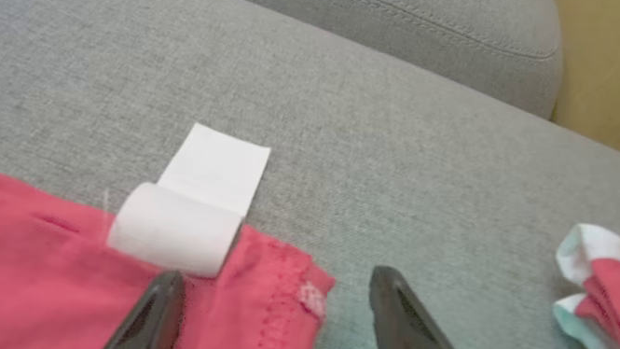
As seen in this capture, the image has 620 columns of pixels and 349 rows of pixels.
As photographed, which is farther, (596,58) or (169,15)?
(596,58)

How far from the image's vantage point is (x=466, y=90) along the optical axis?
24.6 centimetres

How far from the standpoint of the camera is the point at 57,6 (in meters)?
0.182

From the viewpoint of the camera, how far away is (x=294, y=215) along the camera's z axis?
0.463 feet

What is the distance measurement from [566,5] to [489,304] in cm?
48.1

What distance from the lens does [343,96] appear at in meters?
0.200

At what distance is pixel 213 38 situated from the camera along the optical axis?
0.657 feet

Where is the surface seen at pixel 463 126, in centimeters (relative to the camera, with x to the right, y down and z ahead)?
(6.7, -2.0, 21.3)

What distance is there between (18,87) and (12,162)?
34 millimetres

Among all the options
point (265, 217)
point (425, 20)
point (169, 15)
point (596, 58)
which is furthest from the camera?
point (596, 58)

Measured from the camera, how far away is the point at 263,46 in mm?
209

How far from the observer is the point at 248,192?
0.460 ft

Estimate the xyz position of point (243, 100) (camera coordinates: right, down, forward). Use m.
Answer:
(-0.025, -0.027, 0.176)

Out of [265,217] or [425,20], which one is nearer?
[265,217]

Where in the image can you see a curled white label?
(193, 211)

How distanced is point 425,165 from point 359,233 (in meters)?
0.052

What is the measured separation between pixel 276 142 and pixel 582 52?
0.413 meters

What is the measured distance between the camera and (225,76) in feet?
0.601
